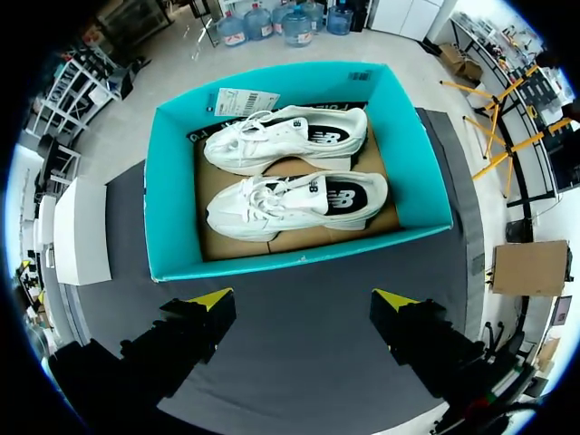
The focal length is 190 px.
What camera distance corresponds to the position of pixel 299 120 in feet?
0.87

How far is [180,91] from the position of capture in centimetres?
38.8

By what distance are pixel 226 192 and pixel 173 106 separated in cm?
19.1

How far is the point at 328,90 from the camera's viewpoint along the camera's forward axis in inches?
11.20

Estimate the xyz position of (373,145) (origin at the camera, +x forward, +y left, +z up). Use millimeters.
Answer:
(354, -145, 161)

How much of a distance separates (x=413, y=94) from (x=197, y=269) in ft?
2.13

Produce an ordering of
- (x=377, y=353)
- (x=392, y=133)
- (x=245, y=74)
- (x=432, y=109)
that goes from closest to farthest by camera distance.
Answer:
1. (x=245, y=74)
2. (x=392, y=133)
3. (x=377, y=353)
4. (x=432, y=109)

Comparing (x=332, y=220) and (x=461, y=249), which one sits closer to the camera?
(x=332, y=220)

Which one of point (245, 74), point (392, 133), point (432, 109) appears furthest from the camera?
point (432, 109)

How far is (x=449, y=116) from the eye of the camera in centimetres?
38.0

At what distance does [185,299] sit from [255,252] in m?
0.20

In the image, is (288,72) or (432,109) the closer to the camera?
(288,72)

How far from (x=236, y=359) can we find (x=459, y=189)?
0.67m

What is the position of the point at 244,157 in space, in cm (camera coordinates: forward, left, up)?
(29.0, 9.8, 10.8)

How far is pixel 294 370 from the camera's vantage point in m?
0.32

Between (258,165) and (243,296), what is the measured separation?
0.810 ft

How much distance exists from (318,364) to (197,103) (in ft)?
1.82

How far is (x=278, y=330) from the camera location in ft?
1.08

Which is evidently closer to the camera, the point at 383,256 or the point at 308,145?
the point at 308,145

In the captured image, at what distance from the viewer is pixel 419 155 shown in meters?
0.23

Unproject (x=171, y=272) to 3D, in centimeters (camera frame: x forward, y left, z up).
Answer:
(22.6, 19.5, -7.3)

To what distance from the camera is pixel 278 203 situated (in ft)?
0.80

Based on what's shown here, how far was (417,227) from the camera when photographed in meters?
0.28
